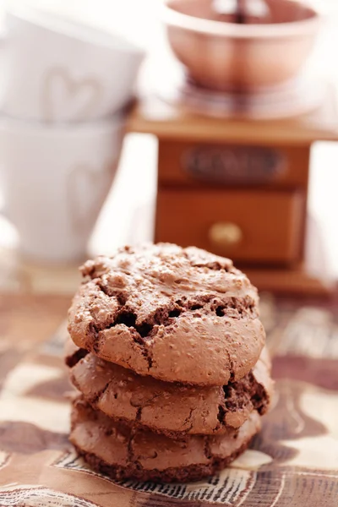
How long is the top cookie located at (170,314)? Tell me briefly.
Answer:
3.0 inches.
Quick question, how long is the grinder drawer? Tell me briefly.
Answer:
Best guess, 3.1 inches.
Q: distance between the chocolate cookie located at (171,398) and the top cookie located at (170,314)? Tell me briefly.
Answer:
It comes to 1.3 inches.
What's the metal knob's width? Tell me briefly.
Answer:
0.7 inches wide.
